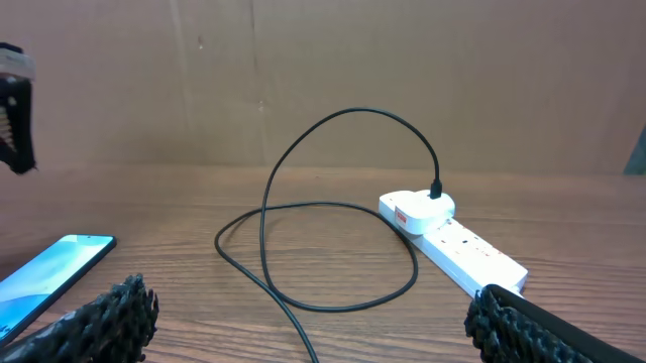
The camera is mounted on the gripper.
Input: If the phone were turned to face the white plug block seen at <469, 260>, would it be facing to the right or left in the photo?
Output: right
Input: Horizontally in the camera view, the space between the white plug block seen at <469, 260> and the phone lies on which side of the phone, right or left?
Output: right
